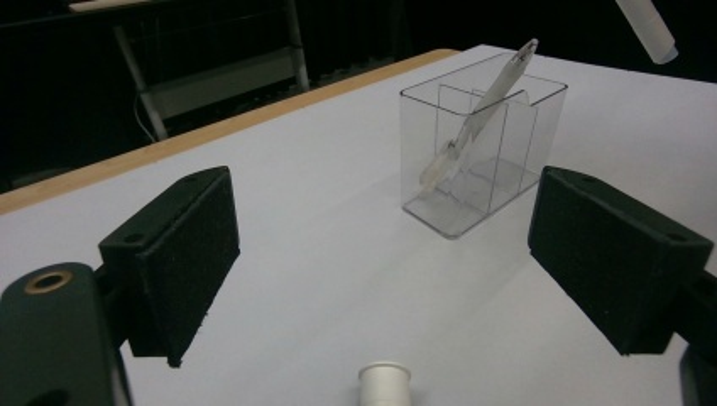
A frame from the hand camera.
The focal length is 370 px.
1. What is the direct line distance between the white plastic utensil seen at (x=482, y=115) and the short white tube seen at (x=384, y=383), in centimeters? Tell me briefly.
Somewhere around 16.4 centimetres.
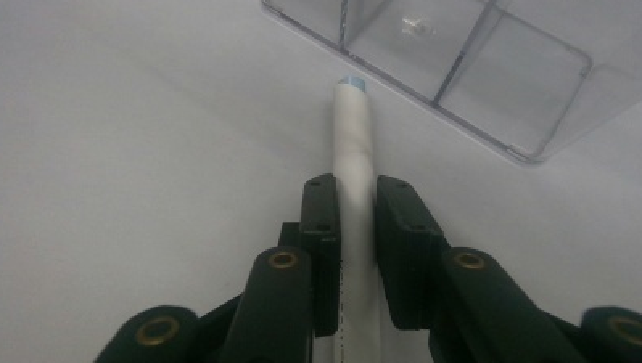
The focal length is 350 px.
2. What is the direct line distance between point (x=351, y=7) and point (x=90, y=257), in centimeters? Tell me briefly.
Somewhere around 13.4 centimetres.
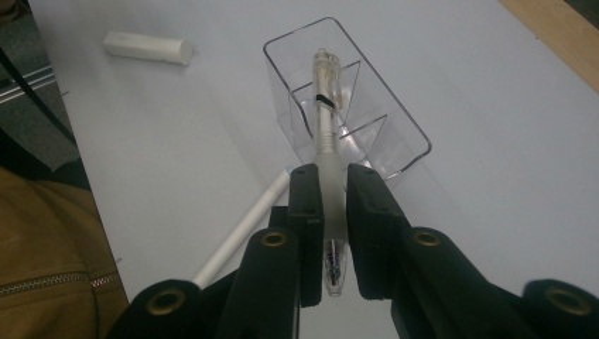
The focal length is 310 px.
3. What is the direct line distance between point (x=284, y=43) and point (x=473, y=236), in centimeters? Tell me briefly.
Somewhere around 23.3 centimetres.
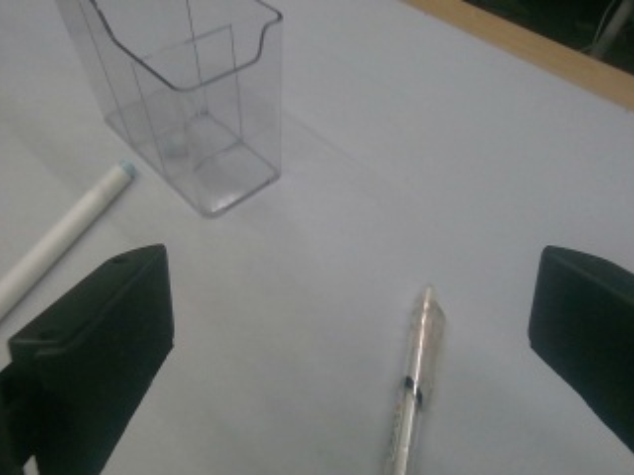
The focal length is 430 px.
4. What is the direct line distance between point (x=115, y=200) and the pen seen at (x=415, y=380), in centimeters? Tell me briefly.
Somewhere around 19.5 centimetres.
